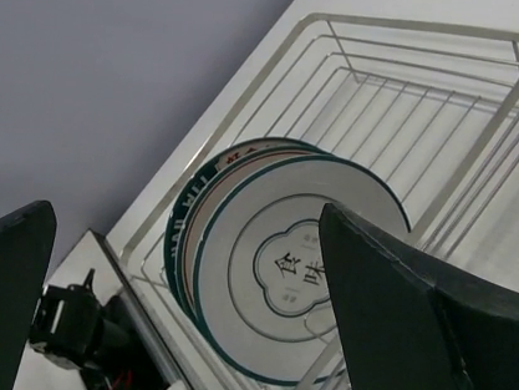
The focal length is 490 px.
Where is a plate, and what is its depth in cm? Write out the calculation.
Location: (263, 312)
Edges: (217, 350), (353, 163)
Apparent size = √((353 - 217)² + (350 - 163)²) = 231 px
Actual size ≈ 18.8 cm
Depth = focal length · actual size / apparent size = 490 · 18.8 / 231 = 39.9 cm
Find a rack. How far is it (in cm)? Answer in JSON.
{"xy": [434, 104], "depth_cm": 55.2}
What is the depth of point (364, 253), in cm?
10.8
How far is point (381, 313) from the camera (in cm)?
9.8
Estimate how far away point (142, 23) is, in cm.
83.0
